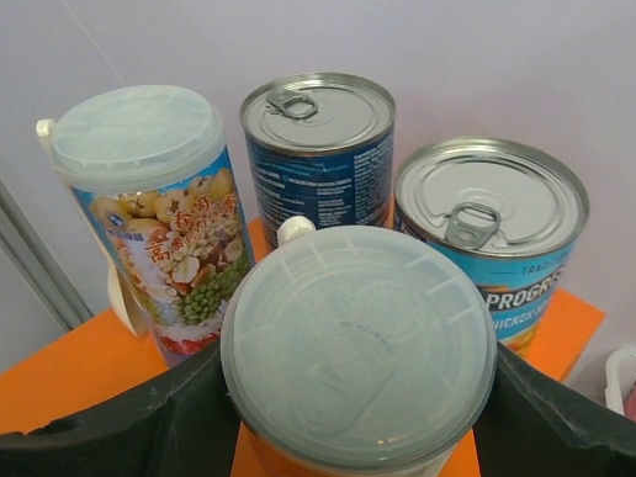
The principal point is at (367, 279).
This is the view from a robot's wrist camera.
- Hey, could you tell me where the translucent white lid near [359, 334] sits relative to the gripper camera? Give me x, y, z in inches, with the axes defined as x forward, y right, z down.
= (4.4, -0.1, 0.5)
